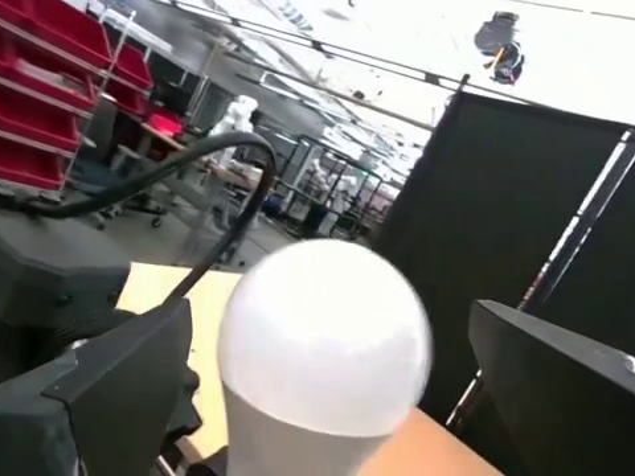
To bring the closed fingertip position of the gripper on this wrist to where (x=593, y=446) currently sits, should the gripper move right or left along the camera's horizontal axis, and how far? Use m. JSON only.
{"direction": "right", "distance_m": 0.041}

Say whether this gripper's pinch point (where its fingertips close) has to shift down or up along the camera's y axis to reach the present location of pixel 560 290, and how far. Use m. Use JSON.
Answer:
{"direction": "down", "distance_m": 0.107}

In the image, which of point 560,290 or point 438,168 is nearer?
point 560,290

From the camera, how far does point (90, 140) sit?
331.2 centimetres

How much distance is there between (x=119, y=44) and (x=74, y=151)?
89.8 centimetres

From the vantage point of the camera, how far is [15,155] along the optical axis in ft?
9.360

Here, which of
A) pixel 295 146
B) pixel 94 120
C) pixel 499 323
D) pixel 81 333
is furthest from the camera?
pixel 295 146

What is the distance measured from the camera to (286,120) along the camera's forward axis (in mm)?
5763

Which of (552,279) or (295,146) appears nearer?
(552,279)

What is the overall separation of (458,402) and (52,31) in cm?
317.6

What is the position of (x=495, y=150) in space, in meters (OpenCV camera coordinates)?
(0.506, -0.251, 1.254)

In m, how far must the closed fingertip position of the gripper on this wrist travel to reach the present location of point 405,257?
1.246

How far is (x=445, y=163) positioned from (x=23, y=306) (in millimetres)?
1300

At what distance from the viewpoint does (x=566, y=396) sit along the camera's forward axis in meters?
0.076

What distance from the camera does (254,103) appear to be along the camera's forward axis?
10.723ft

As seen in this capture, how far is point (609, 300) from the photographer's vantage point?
1000mm

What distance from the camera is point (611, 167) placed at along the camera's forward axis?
105.9 centimetres

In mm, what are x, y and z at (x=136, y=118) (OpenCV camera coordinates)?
(-1551, -1026, 3560)

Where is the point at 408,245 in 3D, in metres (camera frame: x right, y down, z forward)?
(0.274, 0.022, 1.331)

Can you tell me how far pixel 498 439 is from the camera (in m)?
1.098

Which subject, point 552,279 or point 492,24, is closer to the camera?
point 552,279

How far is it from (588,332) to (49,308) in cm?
112.5

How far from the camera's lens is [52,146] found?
2.957m

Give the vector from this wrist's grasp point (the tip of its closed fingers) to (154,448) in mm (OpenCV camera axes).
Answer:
(-36, 23, -27)

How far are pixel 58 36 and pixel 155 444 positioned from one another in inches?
135.02

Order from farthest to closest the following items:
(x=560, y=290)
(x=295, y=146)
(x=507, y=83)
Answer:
(x=295, y=146) → (x=507, y=83) → (x=560, y=290)
